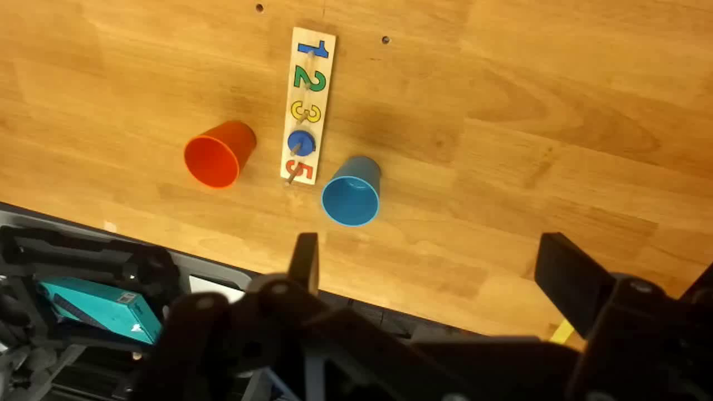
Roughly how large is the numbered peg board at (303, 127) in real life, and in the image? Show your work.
Actual size ~ 21.4 cm
Edge pixels: (297, 181), (314, 31)
Apparent size = sqrt((314 - 297)**2 + (181 - 31)**2) = 151 px
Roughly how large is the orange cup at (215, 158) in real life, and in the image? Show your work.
Actual size ~ 9.8 cm
Edge pixels: (190, 171), (255, 139)
Apparent size = sqrt((255 - 190)**2 + (171 - 139)**2) = 72 px
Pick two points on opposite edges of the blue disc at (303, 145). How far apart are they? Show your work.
Actual size ~ 3.7 cm
Edge pixels: (291, 133), (311, 152)
Apparent size = sqrt((311 - 291)**2 + (152 - 133)**2) = 28 px
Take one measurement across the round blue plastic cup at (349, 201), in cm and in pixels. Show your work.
Actual size ~ 9.2 cm
Edge pixels: (349, 226), (351, 158)
Apparent size = sqrt((351 - 349)**2 + (226 - 158)**2) = 68 px
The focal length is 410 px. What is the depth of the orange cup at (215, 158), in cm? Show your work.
Depth = focal length * actual size / apparent size = 410 * 9.8 / 72 = 55.8 cm
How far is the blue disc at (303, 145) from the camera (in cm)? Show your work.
Depth = focal length * actual size / apparent size = 410 * 3.7 / 28 = 54.2 cm
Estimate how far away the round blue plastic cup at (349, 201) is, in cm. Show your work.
Depth = focal length * actual size / apparent size = 410 * 9.2 / 68 = 55.5 cm
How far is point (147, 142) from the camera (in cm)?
64.3
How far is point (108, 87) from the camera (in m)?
0.601
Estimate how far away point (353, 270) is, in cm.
70.8
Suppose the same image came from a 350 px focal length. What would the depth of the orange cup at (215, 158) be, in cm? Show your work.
Depth = focal length * actual size / apparent size = 350 * 9.8 / 72 = 47.6 cm
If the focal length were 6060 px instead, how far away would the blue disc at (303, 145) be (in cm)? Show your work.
Depth = focal length * actual size / apparent size = 6060 * 3.7 / 28 = 800.8 cm
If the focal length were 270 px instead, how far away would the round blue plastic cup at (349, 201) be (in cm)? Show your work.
Depth = focal length * actual size / apparent size = 270 * 9.2 / 68 = 36.5 cm
